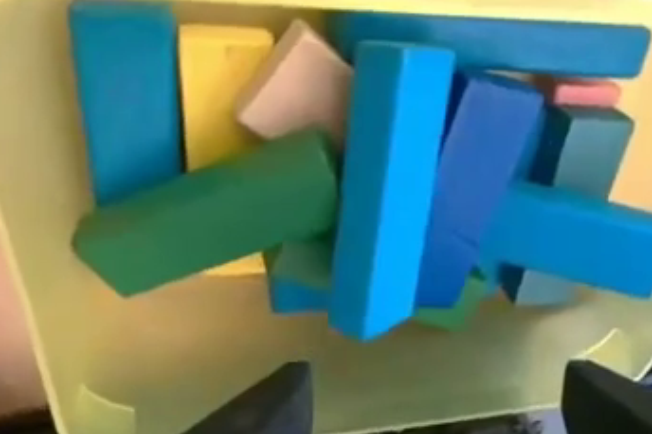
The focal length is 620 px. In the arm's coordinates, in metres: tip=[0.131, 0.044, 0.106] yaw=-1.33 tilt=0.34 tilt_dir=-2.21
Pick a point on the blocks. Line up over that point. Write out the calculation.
Blocks: pixel (393, 180)
Where the gripper would land: (383, 249)
Error right in the image ≈ 0.002 m
Error up in the image ≈ 0.018 m
Image right, in the arm's axes = (cos(yaw), sin(yaw)) = (cos(-1.33), sin(-1.33)) = (0.238, -0.971)
Image up, in the arm's axes = (-sin(yaw), cos(yaw)) = (0.971, 0.238)
Move = error right · image right + error up · image up = 0.002 · (0.238, -0.971) + 0.018 · (0.971, 0.238) = (0.018, 0.002) m
New position = tip + move = (0.131, 0.044) + (0.018, 0.002) = (0.149, 0.046) m
Distance to move = √(0.018² + 0.002²) = 0.018 m
Lined up already (within 0.02 m)? 0.018 < 0.02, so yes
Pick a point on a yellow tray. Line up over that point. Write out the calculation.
Yellow tray: pixel (6, 162)
Where the gripper would land: (383, 249)
Error right in the image ≈ -0.075 m
Error up in the image ≈ 0.030 m
Image right, in the arm's axes = (cos(yaw), sin(yaw)) = (cos(-1.33), sin(-1.33)) = (0.238, -0.971)
Image up, in the arm's axes = (-sin(yaw), cos(yaw)) = (0.971, 0.238)
Move = error right · image right + error up · image up = -0.075 · (0.238, -0.971) + 0.030 · (0.971, 0.238) = (0.011, 0.080) m
New position = tip + move = (0.131, 0.044) + (0.011, 0.080) = (0.142, 0.124) m
Distance to move = √(0.011² + 0.080²) = 0.081 m
Lined up already (within 0.02 m)? 0.081 ≥ 0.02, so no
